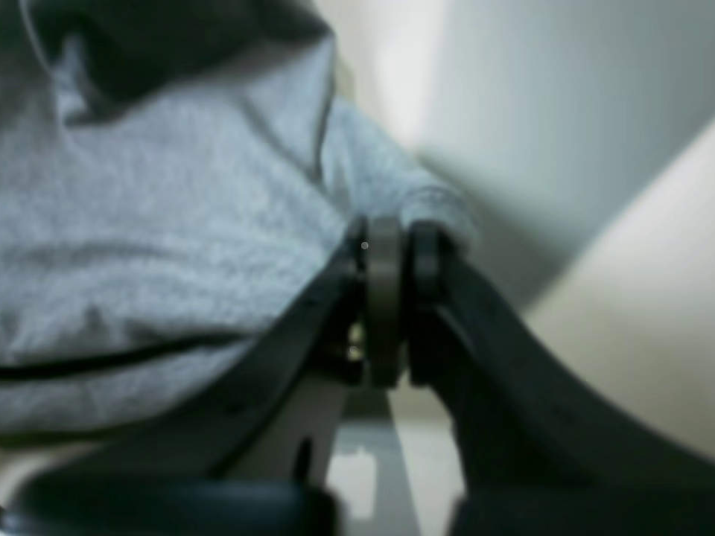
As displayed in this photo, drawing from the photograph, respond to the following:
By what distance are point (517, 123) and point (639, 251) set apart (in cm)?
8.0

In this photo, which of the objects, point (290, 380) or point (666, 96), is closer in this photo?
point (290, 380)

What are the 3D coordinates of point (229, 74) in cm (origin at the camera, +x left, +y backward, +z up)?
(6.1, -20.4, 9.4)

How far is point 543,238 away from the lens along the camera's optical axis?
0.590 feet

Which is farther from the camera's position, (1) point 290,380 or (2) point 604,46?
(2) point 604,46

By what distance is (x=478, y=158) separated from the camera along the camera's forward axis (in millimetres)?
193

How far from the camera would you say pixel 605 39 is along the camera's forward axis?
180 millimetres

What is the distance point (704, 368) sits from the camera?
6.08 inches

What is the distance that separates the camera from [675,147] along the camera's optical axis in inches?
6.51

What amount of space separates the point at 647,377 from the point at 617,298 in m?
0.035

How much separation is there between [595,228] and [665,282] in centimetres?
3.6

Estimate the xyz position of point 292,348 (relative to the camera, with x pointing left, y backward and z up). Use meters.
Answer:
(0.011, -0.072, -0.014)

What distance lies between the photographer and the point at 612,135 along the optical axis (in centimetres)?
17.4

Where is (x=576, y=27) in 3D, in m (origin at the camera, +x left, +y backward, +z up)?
(-0.104, -0.185, 0.115)

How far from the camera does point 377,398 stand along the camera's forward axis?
0.195 metres

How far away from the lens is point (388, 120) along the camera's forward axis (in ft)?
0.689

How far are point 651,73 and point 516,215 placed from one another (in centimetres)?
8.7

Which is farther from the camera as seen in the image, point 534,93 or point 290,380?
point 534,93

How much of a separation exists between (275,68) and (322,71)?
0.078 ft

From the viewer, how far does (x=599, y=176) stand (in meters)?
0.174
